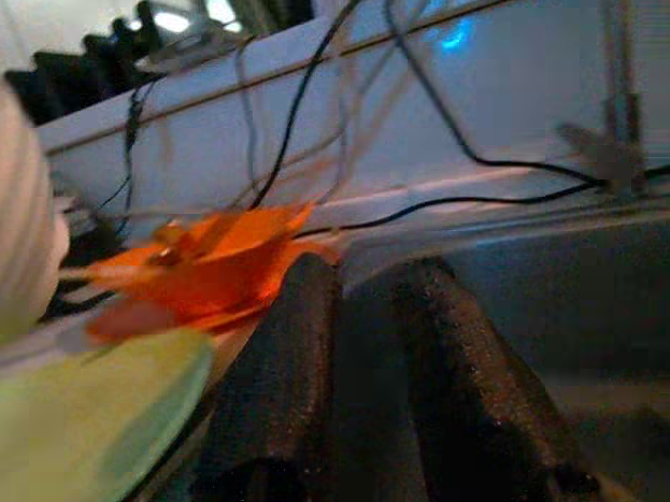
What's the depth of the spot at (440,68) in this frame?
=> 43.6 centimeters.
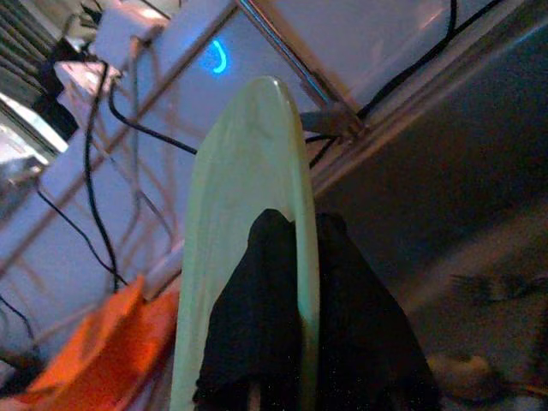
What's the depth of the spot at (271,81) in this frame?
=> 12.6 centimeters.
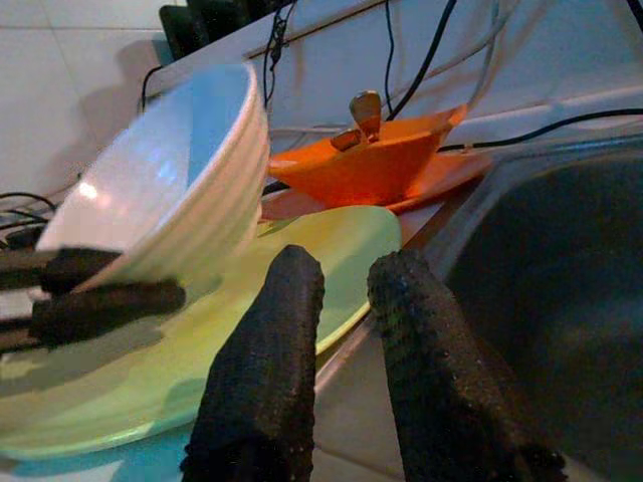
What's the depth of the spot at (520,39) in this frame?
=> 43.5 centimeters.
